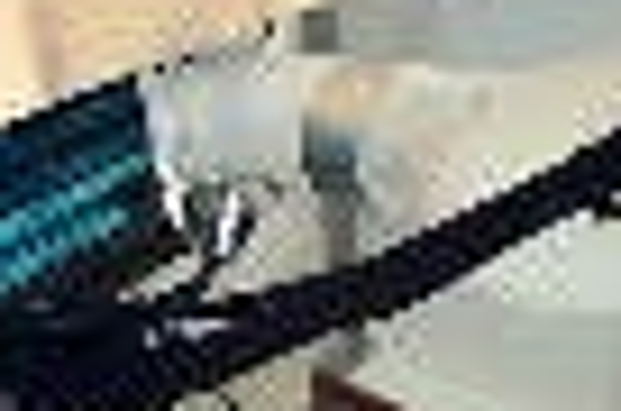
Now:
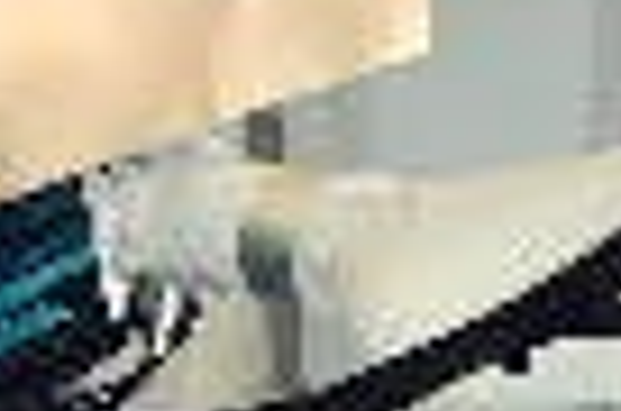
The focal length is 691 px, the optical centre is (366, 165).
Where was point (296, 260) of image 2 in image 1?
[359, 157]
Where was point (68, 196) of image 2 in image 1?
[123, 94]
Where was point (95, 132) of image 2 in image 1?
[148, 26]
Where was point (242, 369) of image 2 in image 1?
[304, 261]
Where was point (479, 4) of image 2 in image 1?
out of view
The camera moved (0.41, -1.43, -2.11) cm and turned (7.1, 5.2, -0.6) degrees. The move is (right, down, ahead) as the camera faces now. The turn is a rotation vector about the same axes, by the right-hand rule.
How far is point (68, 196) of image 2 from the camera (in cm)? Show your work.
Match in image 1: (123, 94)
Lens distortion: too large to triangulate
Depth by eye ≈ 44.4 cm
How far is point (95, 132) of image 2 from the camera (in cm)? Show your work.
Match in image 1: (148, 26)
Lens distortion: too large to triangulate
Depth by eye ≈ 41.2 cm
